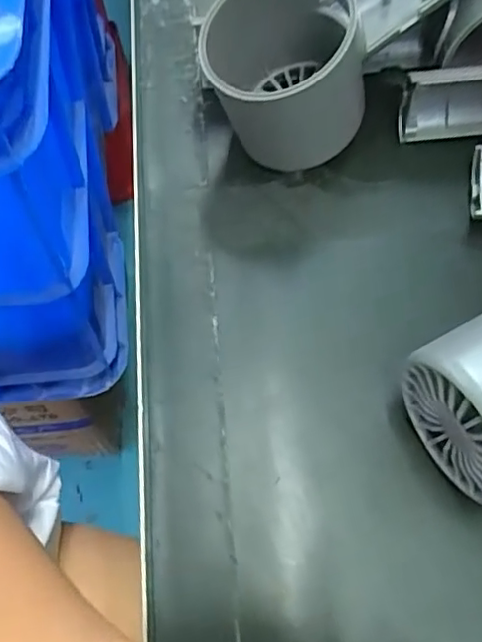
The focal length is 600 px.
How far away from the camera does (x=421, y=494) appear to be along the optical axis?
20.5 cm

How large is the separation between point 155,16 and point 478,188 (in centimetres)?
17.7

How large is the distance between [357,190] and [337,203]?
11 mm

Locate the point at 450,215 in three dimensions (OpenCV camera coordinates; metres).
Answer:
(0.089, -0.045, 0.261)

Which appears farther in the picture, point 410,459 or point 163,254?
point 163,254

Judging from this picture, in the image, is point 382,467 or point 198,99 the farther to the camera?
point 198,99

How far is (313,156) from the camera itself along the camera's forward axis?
0.252 m

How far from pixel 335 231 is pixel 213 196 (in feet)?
0.178

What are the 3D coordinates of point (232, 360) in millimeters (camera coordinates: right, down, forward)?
(-3, 15, 227)

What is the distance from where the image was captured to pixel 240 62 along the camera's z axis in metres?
0.264

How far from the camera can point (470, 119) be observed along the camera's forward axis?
0.266 meters

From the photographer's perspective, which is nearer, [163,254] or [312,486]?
[312,486]

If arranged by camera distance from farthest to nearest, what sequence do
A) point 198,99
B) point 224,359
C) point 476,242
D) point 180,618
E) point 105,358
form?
point 105,358 → point 198,99 → point 476,242 → point 224,359 → point 180,618

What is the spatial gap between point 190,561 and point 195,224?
13.4 centimetres

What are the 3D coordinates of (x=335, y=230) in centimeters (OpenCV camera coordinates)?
(4.0, -3.8, 25.7)

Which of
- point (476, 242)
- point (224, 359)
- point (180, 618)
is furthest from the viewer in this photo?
point (476, 242)

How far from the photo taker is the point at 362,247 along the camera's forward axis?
0.256 m

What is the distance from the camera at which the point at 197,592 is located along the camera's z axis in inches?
7.66

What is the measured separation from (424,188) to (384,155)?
0.075ft

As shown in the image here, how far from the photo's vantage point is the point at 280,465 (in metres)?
0.209

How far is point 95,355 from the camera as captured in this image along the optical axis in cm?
50.3

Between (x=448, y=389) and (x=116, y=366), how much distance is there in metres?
0.397

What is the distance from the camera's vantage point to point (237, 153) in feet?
0.890
